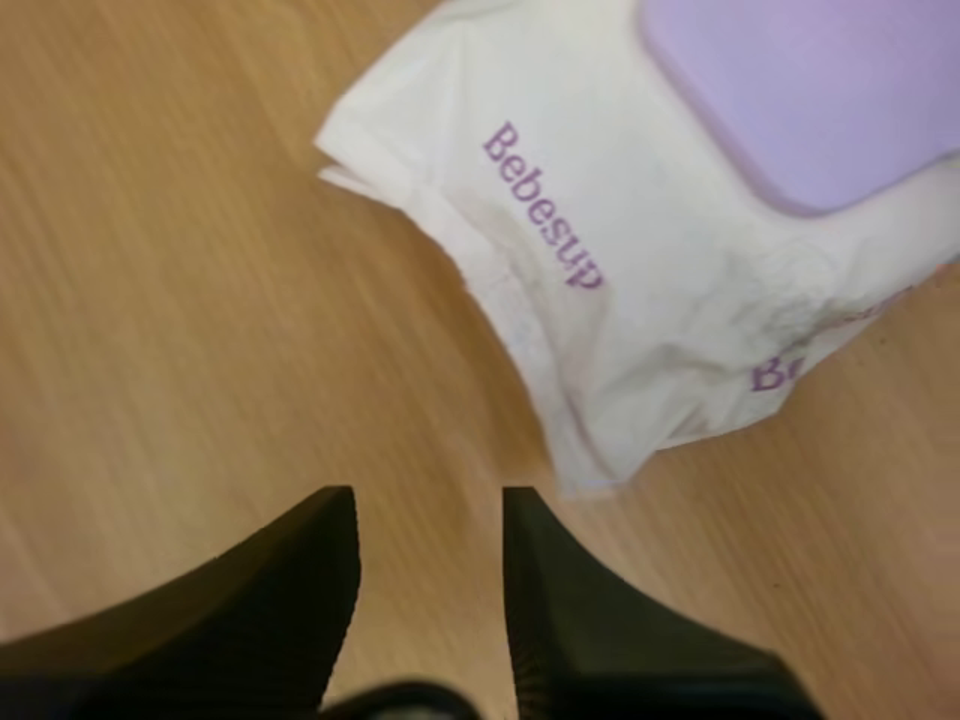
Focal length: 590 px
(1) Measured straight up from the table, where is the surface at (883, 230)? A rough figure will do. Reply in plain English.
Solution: The surface at (883, 230) is 0.07 metres above the table.
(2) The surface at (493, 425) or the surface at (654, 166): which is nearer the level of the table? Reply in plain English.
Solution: Of the surface at (493, 425) and the surface at (654, 166), the surface at (493, 425) is lower.
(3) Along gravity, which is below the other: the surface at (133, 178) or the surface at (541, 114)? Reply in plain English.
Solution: The one that's lower is the surface at (133, 178).
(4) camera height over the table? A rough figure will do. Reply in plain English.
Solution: The lens's height over the table is 0.17 metres.
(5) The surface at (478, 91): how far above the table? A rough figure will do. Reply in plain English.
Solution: Measured up from the table, the surface at (478, 91) is at 0.06 metres.
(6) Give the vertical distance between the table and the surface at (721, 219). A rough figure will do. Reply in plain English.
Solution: Relative to the table, the height of the surface at (721, 219) is 0.07 metres.
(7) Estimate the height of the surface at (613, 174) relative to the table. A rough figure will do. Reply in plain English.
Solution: Measured up from the table, the surface at (613, 174) is at 0.07 metres.
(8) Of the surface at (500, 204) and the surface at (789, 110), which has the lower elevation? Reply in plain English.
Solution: The one that's lower is the surface at (500, 204).
